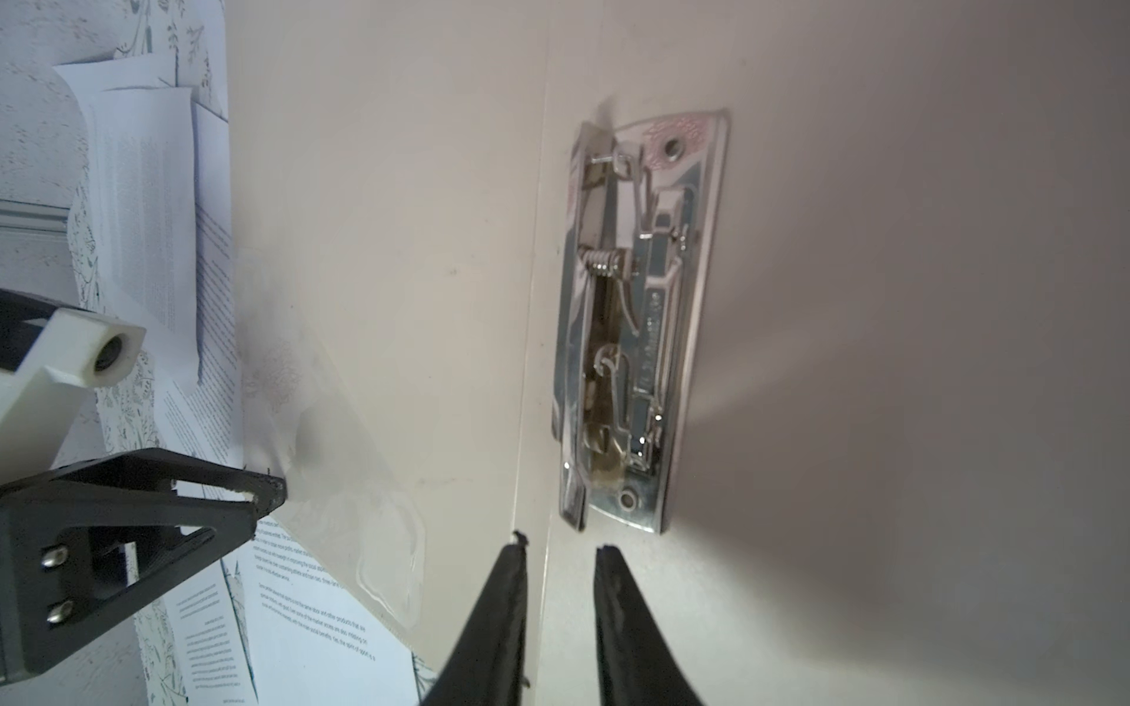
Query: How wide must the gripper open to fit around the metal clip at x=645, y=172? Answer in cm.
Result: about 4.0 centimeters
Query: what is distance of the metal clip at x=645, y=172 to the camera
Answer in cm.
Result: about 10.4 centimeters
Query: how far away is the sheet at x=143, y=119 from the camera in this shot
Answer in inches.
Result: about 13.2 inches
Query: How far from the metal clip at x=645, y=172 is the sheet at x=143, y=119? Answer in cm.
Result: about 46.2 centimeters
